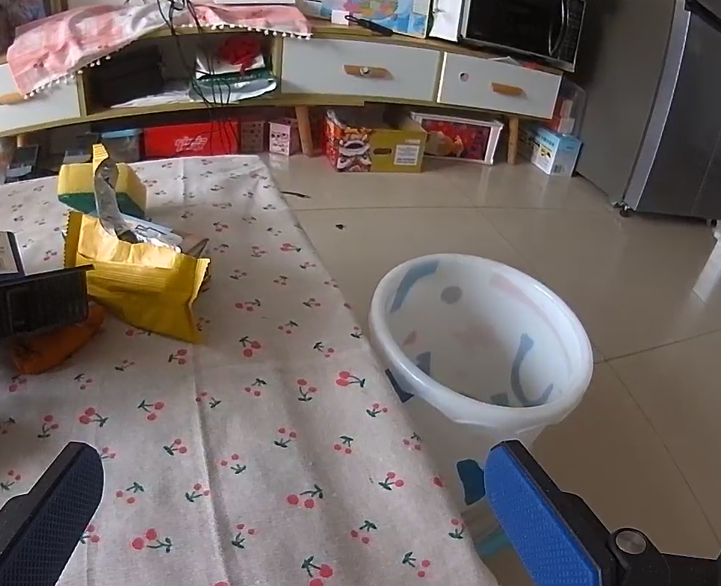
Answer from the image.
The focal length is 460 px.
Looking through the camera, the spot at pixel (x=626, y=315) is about 95 cm away.
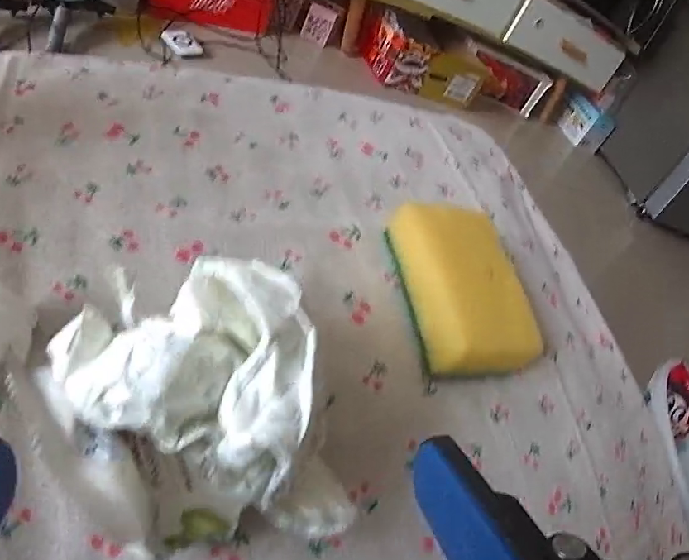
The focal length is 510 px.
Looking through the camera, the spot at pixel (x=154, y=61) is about 84 cm away.
